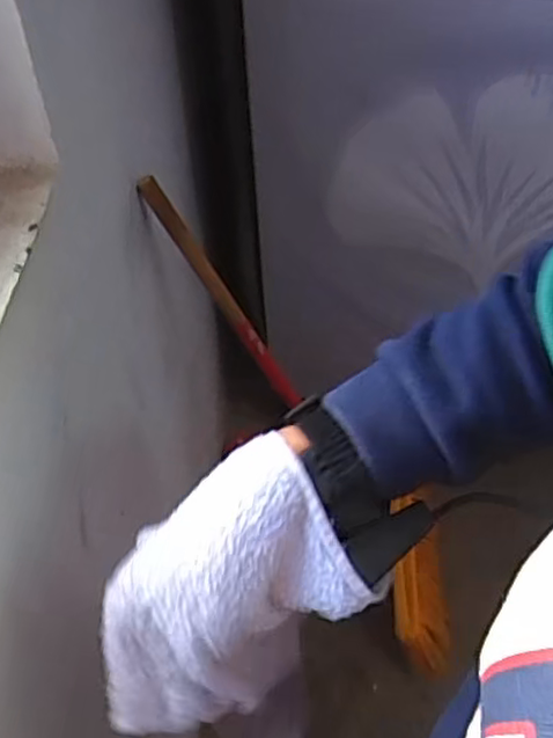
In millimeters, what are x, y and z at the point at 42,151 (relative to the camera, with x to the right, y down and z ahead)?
(-171, -159, 535)

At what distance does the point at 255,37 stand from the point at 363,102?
17.1 centimetres

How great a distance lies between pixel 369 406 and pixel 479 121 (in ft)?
2.303

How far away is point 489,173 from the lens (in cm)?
101.1

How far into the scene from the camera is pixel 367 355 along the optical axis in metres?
1.405

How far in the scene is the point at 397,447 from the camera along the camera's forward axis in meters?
0.384

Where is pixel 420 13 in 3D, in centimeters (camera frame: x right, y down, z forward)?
(17.2, -42.4, 87.4)

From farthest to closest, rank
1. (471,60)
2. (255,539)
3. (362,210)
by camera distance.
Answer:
(362,210) > (471,60) > (255,539)

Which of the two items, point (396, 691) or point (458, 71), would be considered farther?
point (396, 691)

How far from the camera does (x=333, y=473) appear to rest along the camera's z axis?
1.238 feet

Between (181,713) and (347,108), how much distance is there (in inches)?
32.14

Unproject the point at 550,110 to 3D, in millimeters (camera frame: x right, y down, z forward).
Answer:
(344, -324, 929)

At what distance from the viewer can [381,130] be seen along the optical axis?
1.004 m

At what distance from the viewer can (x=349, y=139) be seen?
104.5 centimetres

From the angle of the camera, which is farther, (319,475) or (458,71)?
(458,71)

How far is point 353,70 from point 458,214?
262 mm

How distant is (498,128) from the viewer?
38.02 inches

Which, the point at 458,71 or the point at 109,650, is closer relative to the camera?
the point at 109,650

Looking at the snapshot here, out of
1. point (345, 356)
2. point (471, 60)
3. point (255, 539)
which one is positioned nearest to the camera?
point (255, 539)

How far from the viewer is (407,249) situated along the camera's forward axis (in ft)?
3.819

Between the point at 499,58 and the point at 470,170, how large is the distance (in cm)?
16.2

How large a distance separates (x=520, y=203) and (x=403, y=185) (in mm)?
162

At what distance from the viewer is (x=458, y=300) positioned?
117.4 cm
